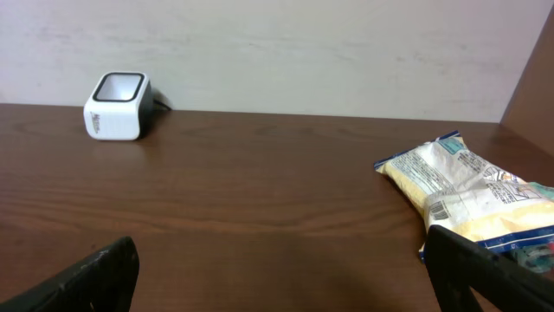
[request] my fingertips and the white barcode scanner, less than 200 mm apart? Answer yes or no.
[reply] No.
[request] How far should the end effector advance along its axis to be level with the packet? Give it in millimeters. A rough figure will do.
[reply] It's 190 mm.
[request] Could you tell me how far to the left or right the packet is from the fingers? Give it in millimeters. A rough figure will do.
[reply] 212 mm right, more or less.
